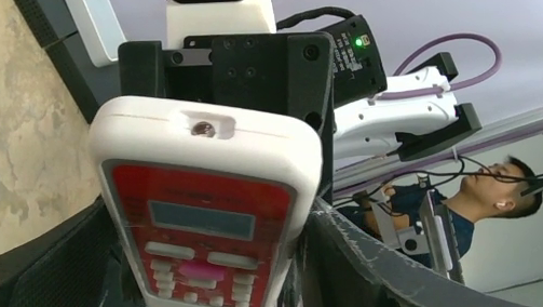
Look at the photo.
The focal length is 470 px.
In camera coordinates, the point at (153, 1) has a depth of 0.74 metres.
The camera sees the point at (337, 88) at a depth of 0.31 metres.
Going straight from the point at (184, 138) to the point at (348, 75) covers 0.23 metres.
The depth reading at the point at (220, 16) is 0.24 metres.
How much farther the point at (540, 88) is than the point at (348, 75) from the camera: 0.48 metres.
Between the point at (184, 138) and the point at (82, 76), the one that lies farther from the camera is the point at (82, 76).
